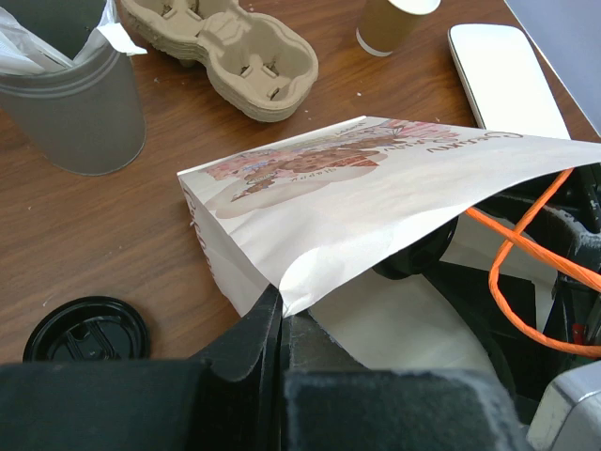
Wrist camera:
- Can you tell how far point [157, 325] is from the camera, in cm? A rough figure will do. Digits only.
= 35
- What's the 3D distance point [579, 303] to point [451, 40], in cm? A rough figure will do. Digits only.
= 47
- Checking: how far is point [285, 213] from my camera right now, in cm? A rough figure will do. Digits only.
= 17
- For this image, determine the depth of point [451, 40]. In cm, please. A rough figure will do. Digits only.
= 52
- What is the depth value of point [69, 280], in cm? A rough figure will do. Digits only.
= 34
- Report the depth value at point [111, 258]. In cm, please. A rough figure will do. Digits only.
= 35
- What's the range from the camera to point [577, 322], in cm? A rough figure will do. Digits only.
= 17
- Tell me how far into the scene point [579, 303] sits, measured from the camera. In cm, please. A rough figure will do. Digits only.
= 18
